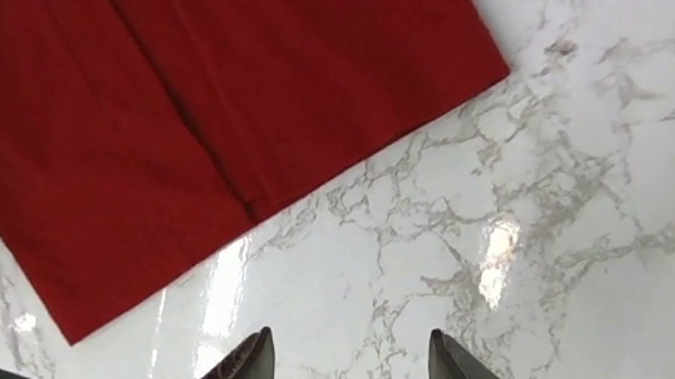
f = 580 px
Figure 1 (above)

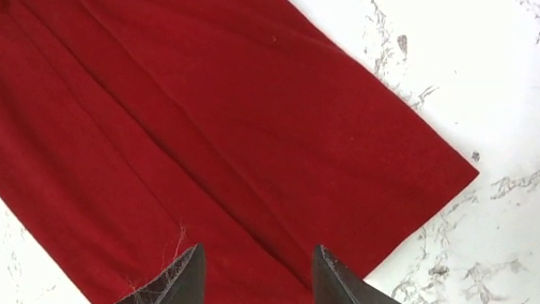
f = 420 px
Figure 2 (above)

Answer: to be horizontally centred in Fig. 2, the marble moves left.
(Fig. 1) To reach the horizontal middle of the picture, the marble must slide left.
